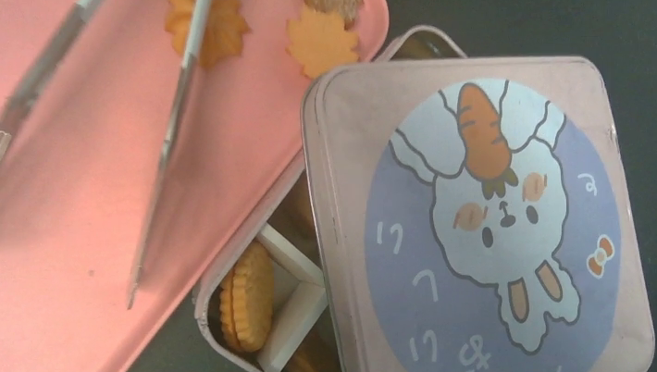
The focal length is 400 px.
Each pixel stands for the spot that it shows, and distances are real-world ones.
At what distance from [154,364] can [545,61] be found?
10.06 inches

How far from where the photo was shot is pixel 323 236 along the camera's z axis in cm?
16.0

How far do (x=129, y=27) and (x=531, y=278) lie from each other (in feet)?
0.778

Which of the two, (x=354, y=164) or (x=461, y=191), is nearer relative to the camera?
(x=354, y=164)

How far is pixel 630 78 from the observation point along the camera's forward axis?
0.344 metres

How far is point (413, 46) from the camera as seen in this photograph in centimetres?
20.4

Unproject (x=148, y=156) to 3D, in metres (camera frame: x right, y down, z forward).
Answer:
(-0.088, -0.014, 0.197)

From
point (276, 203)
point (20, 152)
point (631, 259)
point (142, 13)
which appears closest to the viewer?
point (276, 203)

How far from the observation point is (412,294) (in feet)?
0.569

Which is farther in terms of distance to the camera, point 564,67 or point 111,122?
point 564,67

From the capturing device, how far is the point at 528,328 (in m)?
0.194

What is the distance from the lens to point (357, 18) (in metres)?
0.244

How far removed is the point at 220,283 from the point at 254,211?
1.61 inches

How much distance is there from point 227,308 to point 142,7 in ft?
0.506

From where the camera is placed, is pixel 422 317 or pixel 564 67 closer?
pixel 422 317

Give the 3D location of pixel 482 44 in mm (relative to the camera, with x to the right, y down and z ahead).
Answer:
(111, -102, 285)

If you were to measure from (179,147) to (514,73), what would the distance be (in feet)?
0.584

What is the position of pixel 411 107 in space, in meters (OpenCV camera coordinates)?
(0.037, -0.035, 0.180)

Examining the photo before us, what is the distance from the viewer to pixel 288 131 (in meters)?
0.223

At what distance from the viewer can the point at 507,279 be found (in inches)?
7.65

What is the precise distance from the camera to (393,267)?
17.1cm

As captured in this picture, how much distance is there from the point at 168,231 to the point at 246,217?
3.8 cm

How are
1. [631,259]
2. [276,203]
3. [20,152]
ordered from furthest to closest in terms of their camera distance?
[631,259], [20,152], [276,203]
